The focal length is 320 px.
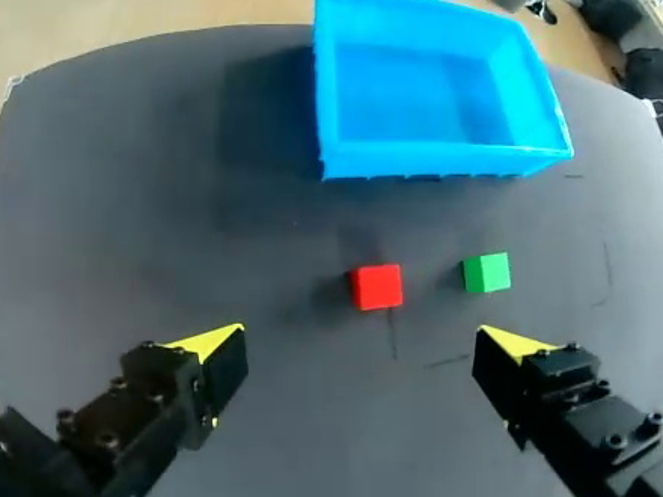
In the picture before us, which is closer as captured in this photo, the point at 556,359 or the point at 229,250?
the point at 556,359

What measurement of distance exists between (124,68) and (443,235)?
37.0 centimetres

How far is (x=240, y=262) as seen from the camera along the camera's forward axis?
0.794 ft

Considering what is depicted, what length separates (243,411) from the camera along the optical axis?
22.2cm

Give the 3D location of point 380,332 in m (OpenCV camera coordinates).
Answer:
(0.038, 0.067, 0.246)

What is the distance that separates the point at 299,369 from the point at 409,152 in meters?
0.179

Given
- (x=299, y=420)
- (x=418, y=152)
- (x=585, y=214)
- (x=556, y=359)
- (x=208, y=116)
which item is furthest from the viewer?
(x=585, y=214)

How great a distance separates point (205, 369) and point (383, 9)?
0.302 meters

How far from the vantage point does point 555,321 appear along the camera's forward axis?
0.878 ft

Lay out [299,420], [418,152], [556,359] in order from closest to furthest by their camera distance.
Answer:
[556,359]
[418,152]
[299,420]

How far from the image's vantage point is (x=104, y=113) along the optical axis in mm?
234

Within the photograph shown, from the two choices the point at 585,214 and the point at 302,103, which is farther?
the point at 585,214

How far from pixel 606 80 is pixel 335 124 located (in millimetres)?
2476

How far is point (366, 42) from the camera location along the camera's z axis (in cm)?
27.0

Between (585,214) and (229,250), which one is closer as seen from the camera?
(229,250)

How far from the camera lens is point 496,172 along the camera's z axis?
10.50 inches

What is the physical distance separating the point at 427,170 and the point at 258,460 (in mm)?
283

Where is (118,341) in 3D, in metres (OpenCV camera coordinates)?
(-0.180, 0.082, 0.215)

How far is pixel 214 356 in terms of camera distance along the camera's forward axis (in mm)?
87

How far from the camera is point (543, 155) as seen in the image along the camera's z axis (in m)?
0.213

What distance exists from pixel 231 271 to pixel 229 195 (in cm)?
6.2

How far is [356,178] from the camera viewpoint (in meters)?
0.262

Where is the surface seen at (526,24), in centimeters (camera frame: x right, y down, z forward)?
(117.2, -134.3, 129.3)
